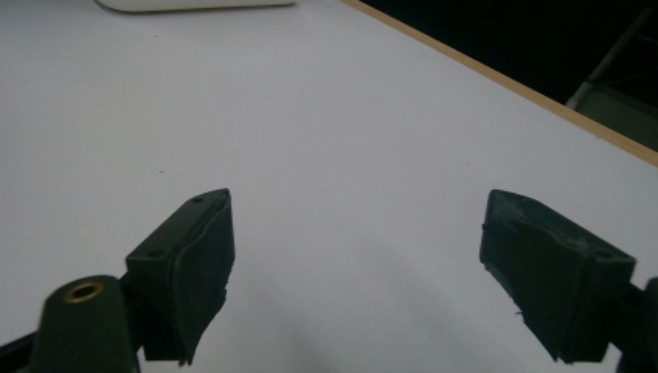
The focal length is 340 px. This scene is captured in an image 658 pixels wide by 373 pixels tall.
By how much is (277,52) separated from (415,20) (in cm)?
130.7

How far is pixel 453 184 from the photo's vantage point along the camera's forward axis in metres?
0.236

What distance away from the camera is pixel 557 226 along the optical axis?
0.243 feet

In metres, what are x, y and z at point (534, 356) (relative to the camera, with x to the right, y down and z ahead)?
(0.096, 0.080, 0.156)

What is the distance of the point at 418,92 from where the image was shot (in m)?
0.330

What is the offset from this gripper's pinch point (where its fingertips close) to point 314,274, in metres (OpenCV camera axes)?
(-0.016, 0.036, 0.052)

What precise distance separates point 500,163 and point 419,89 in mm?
115

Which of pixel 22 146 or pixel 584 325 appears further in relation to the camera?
pixel 22 146

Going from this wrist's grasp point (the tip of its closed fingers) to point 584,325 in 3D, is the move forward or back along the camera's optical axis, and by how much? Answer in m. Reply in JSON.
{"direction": "back", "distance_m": 0.046}

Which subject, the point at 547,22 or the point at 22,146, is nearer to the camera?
the point at 22,146

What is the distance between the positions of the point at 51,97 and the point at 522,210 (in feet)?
0.901

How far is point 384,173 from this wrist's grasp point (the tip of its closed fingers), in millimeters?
122

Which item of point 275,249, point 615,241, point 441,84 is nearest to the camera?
point 275,249

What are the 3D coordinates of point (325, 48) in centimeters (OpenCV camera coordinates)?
(-0.3, -14.8, 36.3)

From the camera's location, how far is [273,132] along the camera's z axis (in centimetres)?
23.9

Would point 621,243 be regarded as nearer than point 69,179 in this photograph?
No

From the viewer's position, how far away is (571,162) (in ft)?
0.949

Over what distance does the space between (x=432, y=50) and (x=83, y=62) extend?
36.8cm

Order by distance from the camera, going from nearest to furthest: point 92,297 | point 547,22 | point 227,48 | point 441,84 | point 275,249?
point 92,297, point 275,249, point 227,48, point 441,84, point 547,22

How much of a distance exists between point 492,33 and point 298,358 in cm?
163.7

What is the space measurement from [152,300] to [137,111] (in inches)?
7.94

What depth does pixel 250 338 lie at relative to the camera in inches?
5.41

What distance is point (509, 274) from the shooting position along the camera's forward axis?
0.084m

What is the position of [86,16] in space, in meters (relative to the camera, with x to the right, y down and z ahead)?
(-0.225, -0.158, 0.311)

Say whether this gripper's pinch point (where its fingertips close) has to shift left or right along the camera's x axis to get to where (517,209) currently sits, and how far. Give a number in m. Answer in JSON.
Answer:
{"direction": "right", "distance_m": 0.038}

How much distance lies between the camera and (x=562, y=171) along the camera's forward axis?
0.276 m

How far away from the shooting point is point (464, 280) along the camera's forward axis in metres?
0.179
